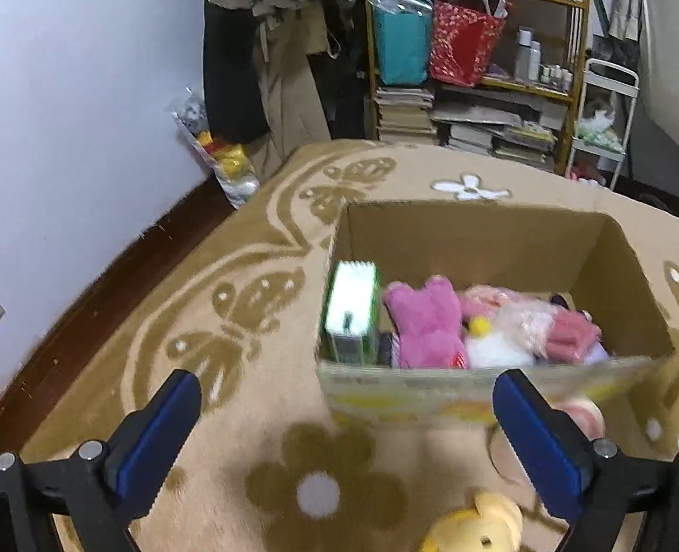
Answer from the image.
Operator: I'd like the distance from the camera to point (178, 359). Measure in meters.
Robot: 0.332 meters.
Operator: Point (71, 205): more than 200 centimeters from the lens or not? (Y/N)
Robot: N.
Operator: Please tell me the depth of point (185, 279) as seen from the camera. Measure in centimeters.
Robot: 41.8 centimeters.
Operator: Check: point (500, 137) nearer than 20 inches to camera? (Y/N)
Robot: N.
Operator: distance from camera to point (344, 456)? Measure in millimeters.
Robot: 251 millimeters.
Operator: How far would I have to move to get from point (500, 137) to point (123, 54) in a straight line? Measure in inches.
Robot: 49.9 inches.
